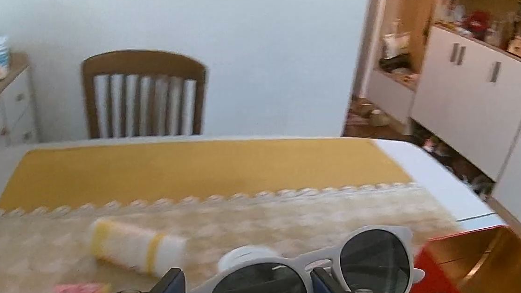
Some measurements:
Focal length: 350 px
**From this photo, how wide is the white-and-yellow tube? Roughly is fine. Write numbers in words.**
forty-six millimetres

**Which is the far one, the white-and-yellow tube or the box?**
the box

**What is the Euclidean distance between the box seen at (479, 259) and the white-and-yellow tube seen at (139, 247)? Roughly is fine. Write numbers in words.**
four hundred forty-nine millimetres

